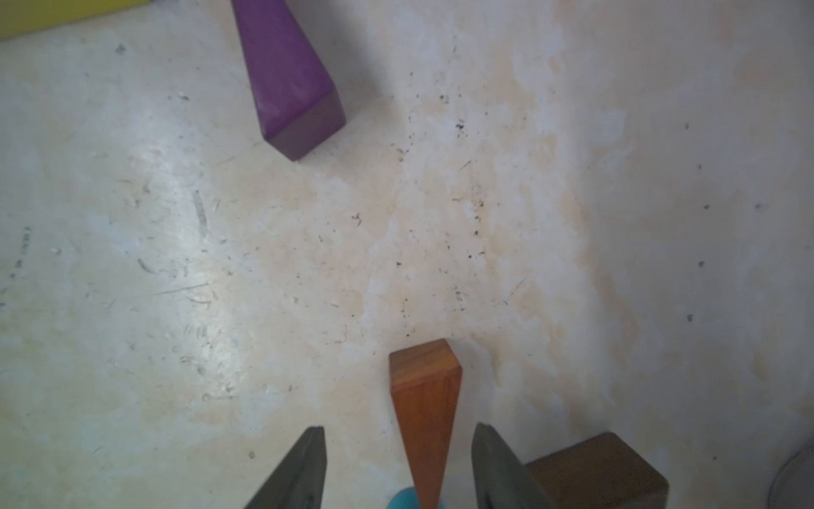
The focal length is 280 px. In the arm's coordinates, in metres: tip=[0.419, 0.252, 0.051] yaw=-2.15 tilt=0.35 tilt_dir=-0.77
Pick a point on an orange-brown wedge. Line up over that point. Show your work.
Orange-brown wedge: at (425, 405)
Going straight down, the gripper lands at: (402, 418)
Gap right in the picture ≈ 0.008 m
Gap up in the picture ≈ 0.004 m
Picture right, in the arm's axes = (cos(yaw), sin(yaw)) = (cos(-2.15), sin(-2.15)) = (-0.547, -0.837)
Picture up, in the arm's axes = (-sin(yaw), cos(yaw)) = (0.837, -0.547)
Move = gap right × picture right + gap up × picture up = 0.008 × (-0.547, -0.837) + 0.004 × (0.837, -0.547) = (-0.001, -0.009) m
Goal = tip + move = (0.419, 0.252) + (-0.001, -0.009) = (0.418, 0.243) m
Length of the move = √((-0.001)² + (-0.009)²) = 0.009 m
Lined up to begin with (within 0.02 m)? 0.009 < 0.02, so yes
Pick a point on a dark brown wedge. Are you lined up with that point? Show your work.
Dark brown wedge: at (598, 472)
Going straight down, the gripper lands at: (402, 418)
Gap right in the picture ≈ 0.089 m
Gap up in the picture ≈ -0.035 m
Picture right, in the arm's axes = (cos(yaw), sin(yaw)) = (cos(-2.15), sin(-2.15)) = (-0.547, -0.837)
Picture up, in the arm's axes = (-sin(yaw), cos(yaw)) = (0.837, -0.547)
Move = gap right × picture right + gap up × picture up = 0.089 × (-0.547, -0.837) + (-0.035) × (0.837, -0.547) = (-0.078, -0.055) m
Goal = tip + move = (0.419, 0.252) + (-0.078, -0.055) = (0.341, 0.197) m
Length of the move = √((-0.078)² + (-0.055)²) = 0.095 m
Lined up (within 0.02 m)? 0.095 ≥ 0.02, so no
